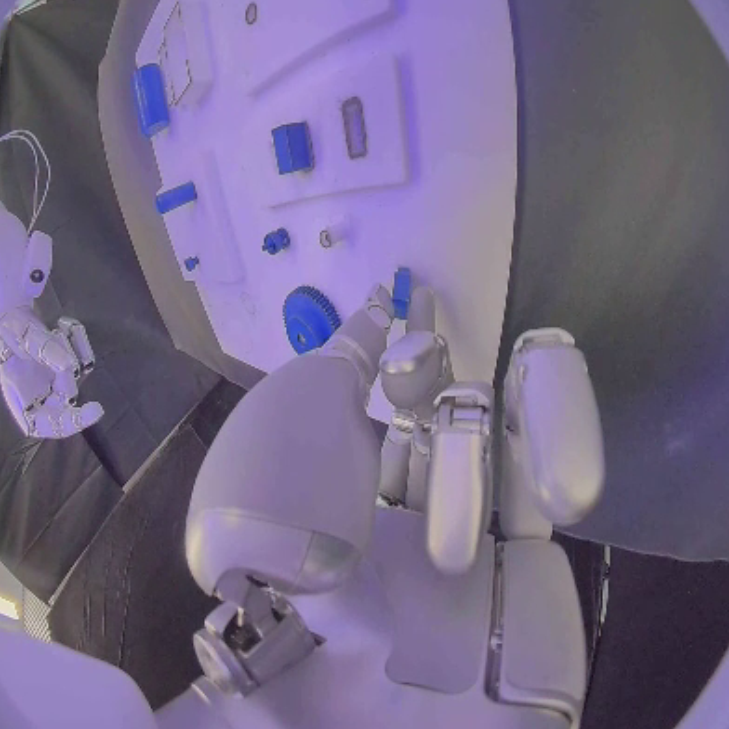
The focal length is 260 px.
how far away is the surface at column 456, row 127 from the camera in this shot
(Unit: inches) 3.5 in
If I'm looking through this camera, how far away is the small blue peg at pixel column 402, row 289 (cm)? 13.6 cm
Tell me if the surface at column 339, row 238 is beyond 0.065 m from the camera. yes
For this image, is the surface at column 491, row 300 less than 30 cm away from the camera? yes
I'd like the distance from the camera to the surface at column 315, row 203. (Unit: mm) 153 mm
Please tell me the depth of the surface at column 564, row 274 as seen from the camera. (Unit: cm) 10.1 cm
